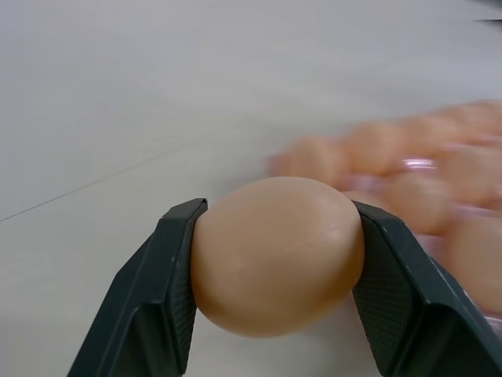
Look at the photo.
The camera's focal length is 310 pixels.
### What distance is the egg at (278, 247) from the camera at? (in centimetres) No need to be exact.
7 centimetres

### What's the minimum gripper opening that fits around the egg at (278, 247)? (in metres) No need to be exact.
0.04 metres

